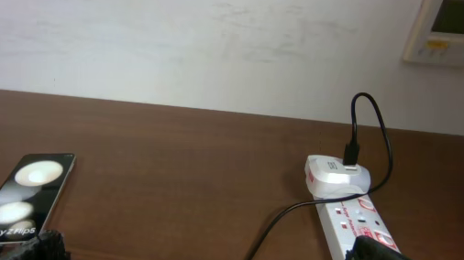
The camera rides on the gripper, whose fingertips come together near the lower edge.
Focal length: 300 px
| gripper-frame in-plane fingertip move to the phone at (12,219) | 21 cm to the left; 14 cm down |
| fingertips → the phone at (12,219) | 31 cm |
